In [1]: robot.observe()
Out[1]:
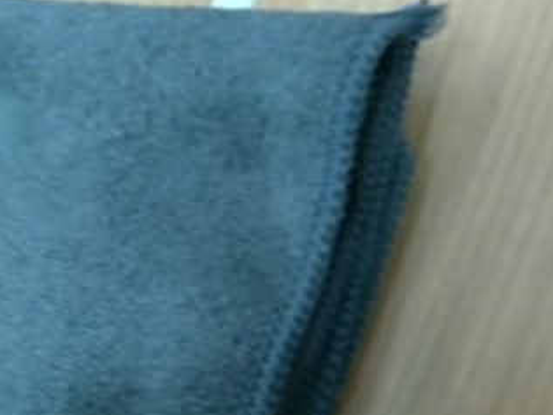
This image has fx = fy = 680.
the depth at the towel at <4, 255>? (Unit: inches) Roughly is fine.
approximately 7 in
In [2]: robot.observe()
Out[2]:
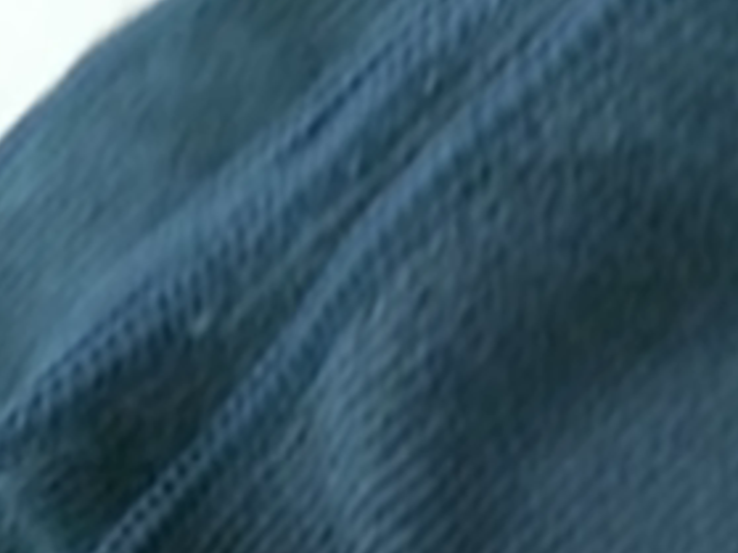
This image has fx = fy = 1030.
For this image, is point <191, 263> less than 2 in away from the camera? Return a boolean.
false
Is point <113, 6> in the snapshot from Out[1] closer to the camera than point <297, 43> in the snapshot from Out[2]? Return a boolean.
false
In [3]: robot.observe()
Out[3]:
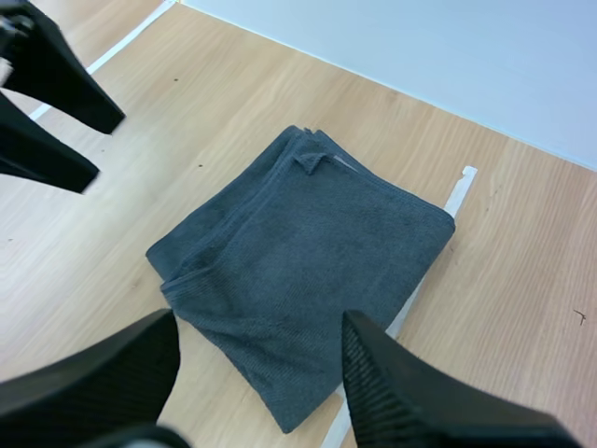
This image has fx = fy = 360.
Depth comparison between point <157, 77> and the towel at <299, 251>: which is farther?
point <157, 77>
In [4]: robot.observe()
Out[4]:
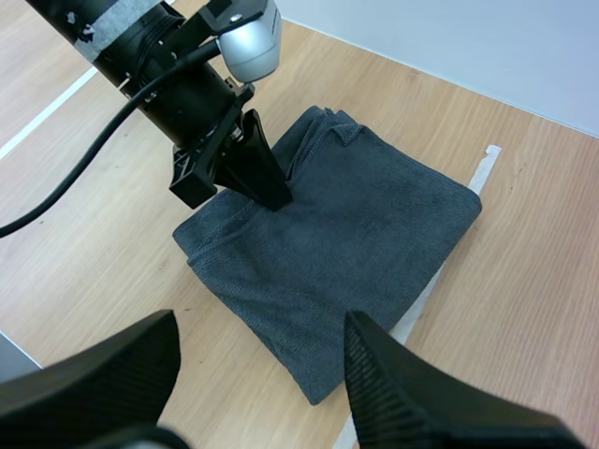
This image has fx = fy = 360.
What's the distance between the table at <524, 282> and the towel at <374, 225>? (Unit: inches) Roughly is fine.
approximately 5 in
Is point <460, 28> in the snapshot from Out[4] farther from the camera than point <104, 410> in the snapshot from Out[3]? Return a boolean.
true
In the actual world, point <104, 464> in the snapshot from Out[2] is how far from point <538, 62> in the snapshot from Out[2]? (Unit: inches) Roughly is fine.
approximately 3 in
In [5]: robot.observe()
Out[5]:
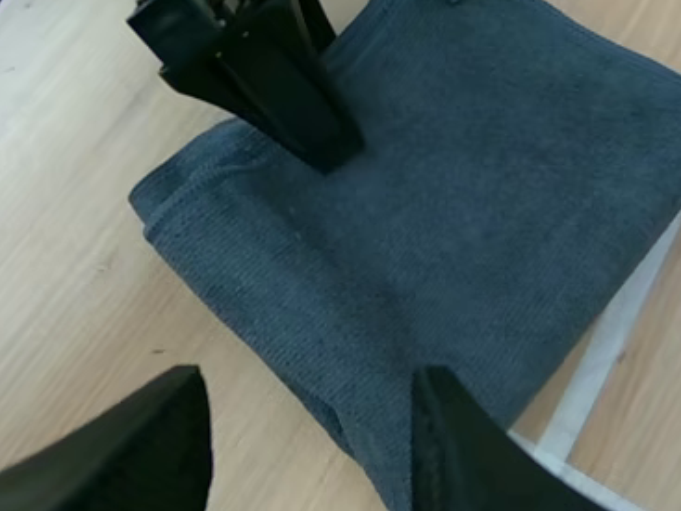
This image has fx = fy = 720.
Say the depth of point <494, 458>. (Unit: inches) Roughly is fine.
approximately 3 in
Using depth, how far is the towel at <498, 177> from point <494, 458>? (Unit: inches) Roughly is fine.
approximately 9 in
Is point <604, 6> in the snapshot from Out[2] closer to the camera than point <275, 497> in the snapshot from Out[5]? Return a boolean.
true
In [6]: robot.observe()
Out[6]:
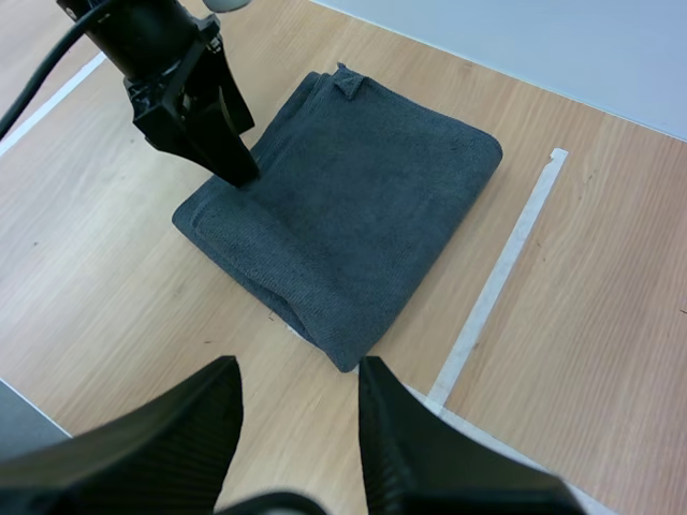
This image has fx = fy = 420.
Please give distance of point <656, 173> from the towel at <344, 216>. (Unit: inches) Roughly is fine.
approximately 10 in
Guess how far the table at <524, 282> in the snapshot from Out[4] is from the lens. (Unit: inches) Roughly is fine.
approximately 12 in
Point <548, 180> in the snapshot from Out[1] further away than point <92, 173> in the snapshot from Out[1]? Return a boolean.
false
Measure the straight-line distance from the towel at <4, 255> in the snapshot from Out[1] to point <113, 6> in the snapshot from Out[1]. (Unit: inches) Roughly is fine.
approximately 3 in
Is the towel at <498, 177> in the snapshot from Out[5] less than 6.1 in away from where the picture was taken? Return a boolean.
false
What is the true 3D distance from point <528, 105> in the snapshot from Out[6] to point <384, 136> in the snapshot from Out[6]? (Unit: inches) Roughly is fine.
approximately 5 in
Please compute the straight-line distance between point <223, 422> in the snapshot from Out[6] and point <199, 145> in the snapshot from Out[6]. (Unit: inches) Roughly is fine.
approximately 8 in
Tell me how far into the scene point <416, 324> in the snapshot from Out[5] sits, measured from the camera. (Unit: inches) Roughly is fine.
approximately 11 in
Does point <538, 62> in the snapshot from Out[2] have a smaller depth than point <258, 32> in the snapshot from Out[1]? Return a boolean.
true
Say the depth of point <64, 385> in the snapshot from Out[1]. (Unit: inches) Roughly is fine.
approximately 6 in
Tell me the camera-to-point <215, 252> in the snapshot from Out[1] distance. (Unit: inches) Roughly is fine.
approximately 5 in
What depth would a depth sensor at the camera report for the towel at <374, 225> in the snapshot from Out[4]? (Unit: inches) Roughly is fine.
approximately 12 in
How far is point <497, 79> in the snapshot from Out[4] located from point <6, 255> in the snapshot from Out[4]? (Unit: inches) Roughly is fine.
approximately 20 in
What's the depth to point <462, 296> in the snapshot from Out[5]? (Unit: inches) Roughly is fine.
approximately 11 in
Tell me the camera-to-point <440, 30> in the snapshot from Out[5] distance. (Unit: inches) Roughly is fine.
approximately 13 in
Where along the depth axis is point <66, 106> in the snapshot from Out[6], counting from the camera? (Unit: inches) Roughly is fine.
approximately 16 in
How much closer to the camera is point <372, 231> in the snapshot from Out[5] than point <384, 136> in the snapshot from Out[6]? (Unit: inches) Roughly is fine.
2 in
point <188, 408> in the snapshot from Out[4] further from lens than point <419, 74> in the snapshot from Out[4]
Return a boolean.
false
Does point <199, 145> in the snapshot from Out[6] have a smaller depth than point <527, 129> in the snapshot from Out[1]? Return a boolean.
false
